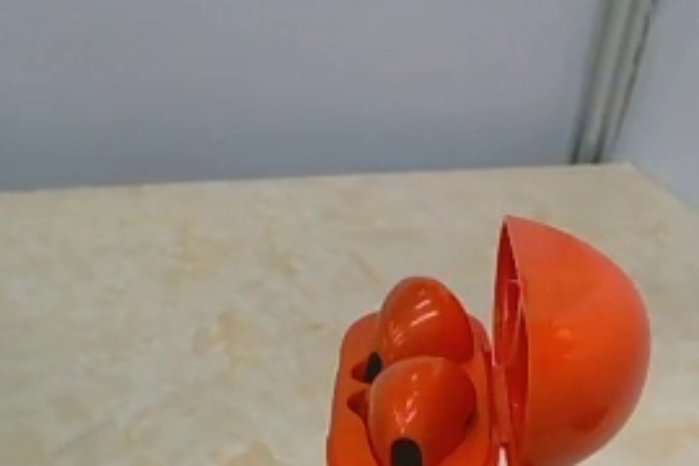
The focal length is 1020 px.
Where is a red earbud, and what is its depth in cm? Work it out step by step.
Pixel: (423, 399)
Endpoints: (368, 415), (475, 415)
Size in the image = 475 - 368 = 107 px
Actual size ~ 1.2 cm
Depth = focal length * actual size / size in the image = 1020 * 1.2 / 107 = 11.4 cm
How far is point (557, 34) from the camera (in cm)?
88.1
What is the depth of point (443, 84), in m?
0.853
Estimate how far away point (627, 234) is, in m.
0.788
